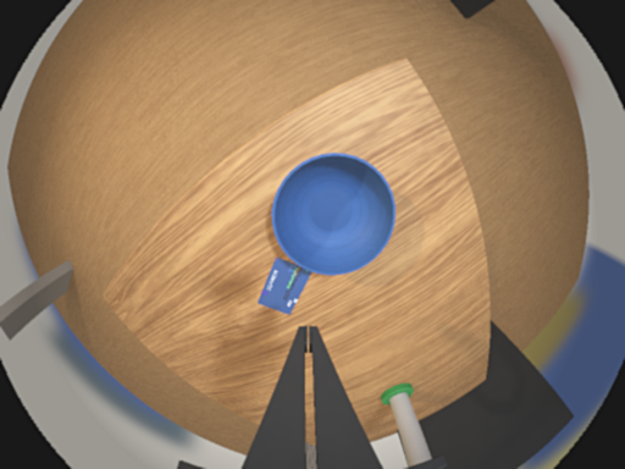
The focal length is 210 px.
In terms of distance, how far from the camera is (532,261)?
1.398 meters

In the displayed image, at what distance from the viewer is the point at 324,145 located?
23.8cm

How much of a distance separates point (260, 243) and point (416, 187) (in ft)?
0.742

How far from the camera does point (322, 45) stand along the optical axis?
33.46 inches

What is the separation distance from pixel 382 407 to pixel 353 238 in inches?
21.90

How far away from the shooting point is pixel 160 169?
1.020 m

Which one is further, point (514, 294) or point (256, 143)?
point (514, 294)

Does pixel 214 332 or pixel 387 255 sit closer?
pixel 387 255

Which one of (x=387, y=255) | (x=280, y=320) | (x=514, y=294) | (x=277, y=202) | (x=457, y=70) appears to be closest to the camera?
(x=277, y=202)

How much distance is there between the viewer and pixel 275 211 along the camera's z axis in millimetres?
217

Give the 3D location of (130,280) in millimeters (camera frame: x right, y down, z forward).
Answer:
(-348, 87, 284)

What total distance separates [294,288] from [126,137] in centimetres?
159.7

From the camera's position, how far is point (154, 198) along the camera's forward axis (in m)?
1.072

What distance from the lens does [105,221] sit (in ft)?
3.564

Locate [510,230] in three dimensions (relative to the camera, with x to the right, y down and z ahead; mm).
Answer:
(1757, -38, 1255)

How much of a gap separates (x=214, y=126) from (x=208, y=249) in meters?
1.025

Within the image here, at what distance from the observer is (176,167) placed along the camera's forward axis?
1028 millimetres
